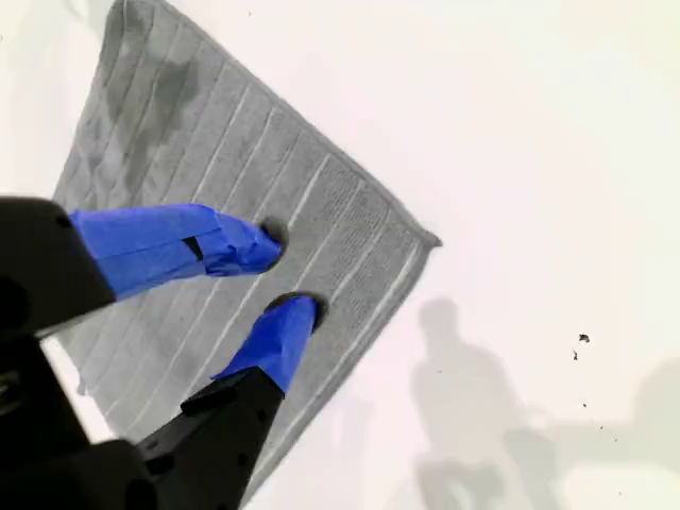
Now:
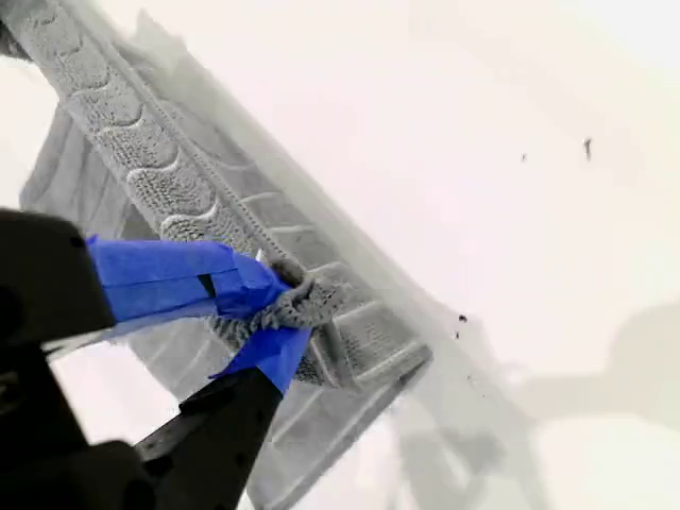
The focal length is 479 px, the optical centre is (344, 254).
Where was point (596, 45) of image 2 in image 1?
out of view
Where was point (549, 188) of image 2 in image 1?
out of view
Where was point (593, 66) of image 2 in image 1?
out of view
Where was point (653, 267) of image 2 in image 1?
out of view
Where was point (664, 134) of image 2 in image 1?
out of view
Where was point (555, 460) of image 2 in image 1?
out of view
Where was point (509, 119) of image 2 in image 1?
out of view
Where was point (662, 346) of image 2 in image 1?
out of view
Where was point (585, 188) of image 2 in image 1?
out of view
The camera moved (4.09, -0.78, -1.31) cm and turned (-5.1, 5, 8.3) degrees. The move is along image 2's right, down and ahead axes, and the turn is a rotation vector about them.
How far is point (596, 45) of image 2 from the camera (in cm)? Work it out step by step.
Same point in image 1: out of view, so can't triangulate
Depth by eye ≈ 16.2 cm
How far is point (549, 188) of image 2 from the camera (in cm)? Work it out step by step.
Same point in image 1: out of view, so can't triangulate
Depth by eye ≈ 18.0 cm
